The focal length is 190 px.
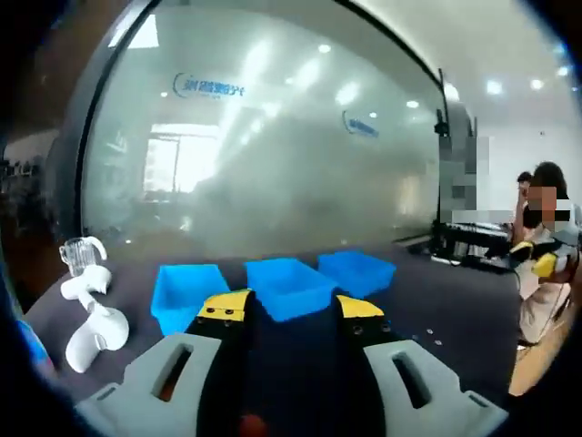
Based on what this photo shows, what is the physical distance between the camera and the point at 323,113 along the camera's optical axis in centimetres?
67.1

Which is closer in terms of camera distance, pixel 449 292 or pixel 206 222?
pixel 449 292

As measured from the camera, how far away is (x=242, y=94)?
1.707 ft

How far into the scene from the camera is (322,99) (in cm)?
66.1

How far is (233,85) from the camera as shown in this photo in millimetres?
501

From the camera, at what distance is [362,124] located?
775 mm

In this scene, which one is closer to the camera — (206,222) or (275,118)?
(206,222)

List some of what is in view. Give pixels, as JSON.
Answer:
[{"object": "dark table", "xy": [455, 300]}]

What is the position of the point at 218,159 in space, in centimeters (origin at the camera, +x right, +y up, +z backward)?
(-22.7, 14.6, -52.0)

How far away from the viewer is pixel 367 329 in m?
0.068

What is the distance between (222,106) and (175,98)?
0.155 meters

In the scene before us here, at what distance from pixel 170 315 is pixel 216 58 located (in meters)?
0.699

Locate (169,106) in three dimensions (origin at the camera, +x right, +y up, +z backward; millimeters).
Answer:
(-375, 307, -419)

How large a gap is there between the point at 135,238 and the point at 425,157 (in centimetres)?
161.9

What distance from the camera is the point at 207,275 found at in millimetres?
328

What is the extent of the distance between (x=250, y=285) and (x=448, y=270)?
57.8 centimetres

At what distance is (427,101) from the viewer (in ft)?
3.754

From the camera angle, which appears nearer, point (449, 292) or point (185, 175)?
point (449, 292)
